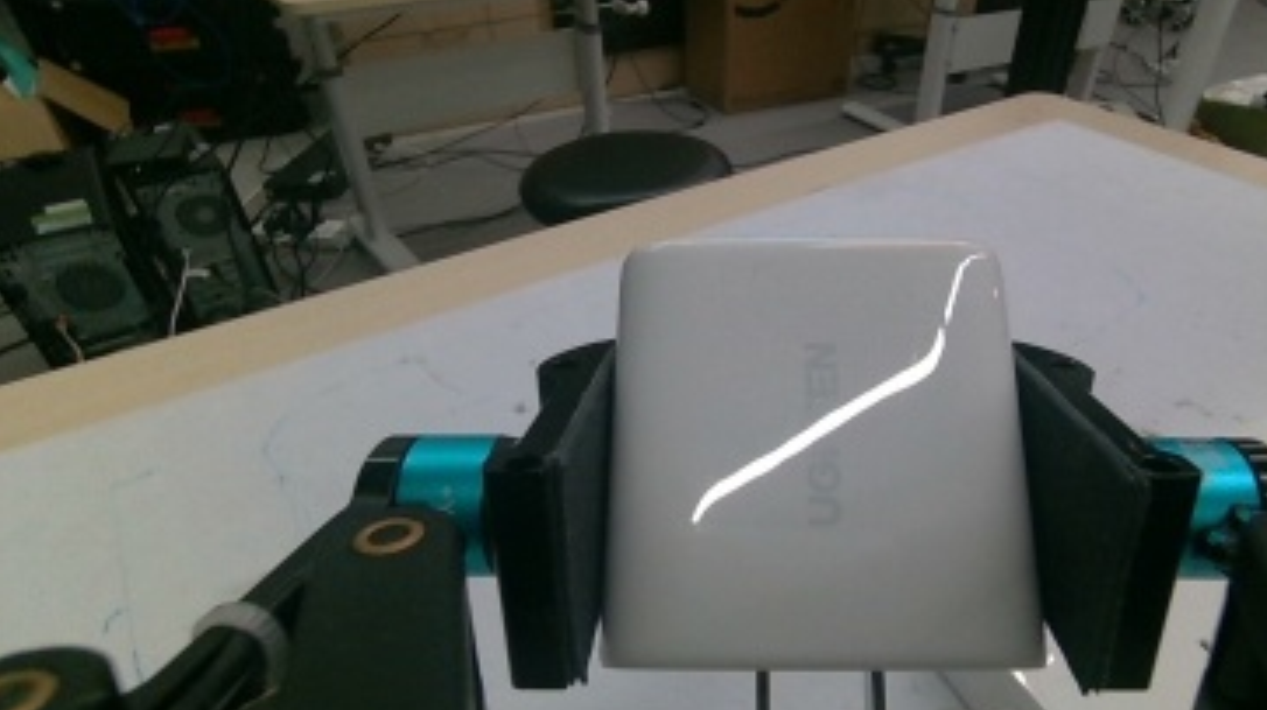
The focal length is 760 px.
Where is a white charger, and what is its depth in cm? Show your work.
Pixel: (824, 526)
Opposite edges: (614, 456), (1020, 456)
Size in pixels = 1020 - 614 = 406 px
Real size: about 5.0 cm
Distance from the camera = focal length * real size / size in pixels = 760 * 5.0 / 406 = 9.4 cm
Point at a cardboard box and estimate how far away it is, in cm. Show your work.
Pixel: (768, 15)
Opposite edges: (687, 41), (848, 41)
Size in pixels = 848 - 687 = 161 px
Real size: about 56.4 cm
Distance from the camera = focal length * real size / size in pixels = 760 * 56.4 / 161 = 266.2 cm
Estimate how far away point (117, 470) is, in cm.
29.1
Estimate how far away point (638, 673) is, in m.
0.23
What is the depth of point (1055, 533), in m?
0.09
